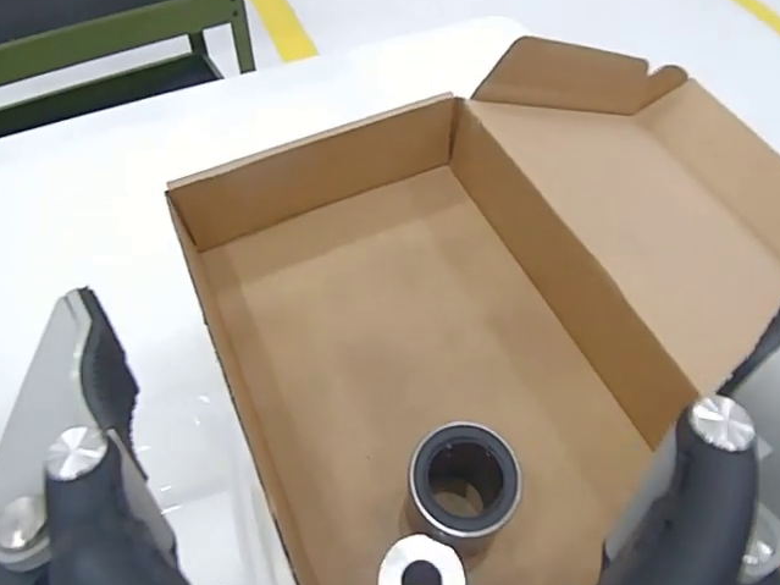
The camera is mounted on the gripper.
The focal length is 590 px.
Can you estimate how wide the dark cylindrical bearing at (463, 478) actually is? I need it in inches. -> 2.0 inches
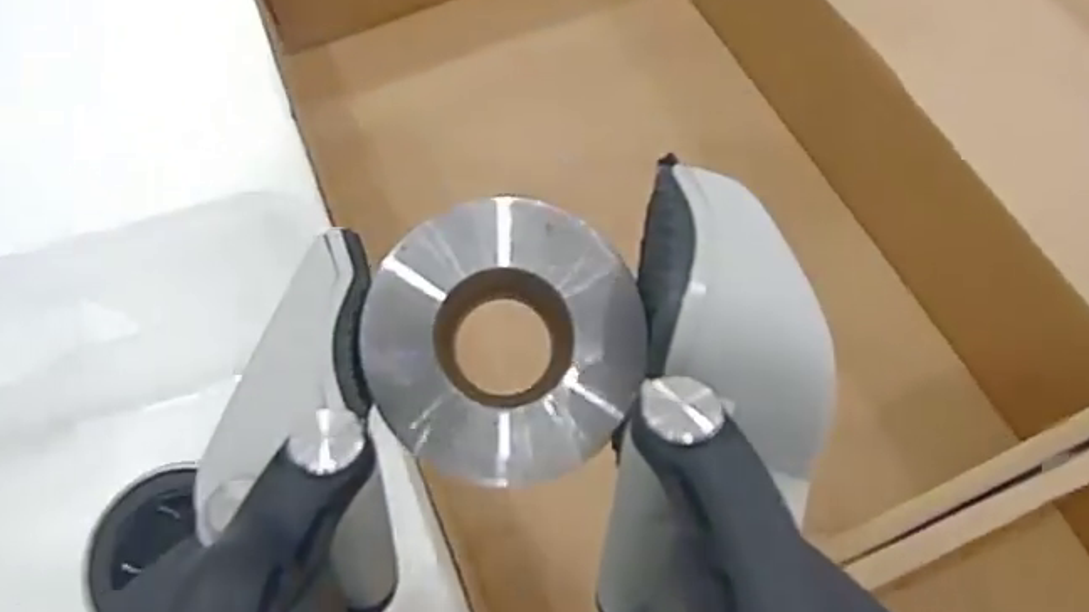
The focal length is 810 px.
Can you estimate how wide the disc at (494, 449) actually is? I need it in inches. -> 1.6 inches
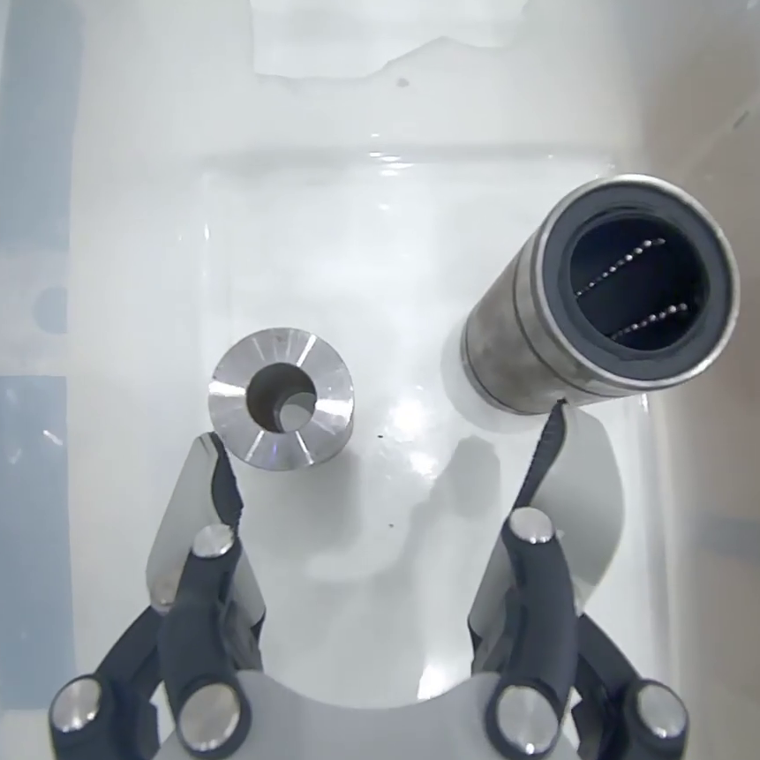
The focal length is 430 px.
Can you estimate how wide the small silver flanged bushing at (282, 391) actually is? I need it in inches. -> 1.5 inches
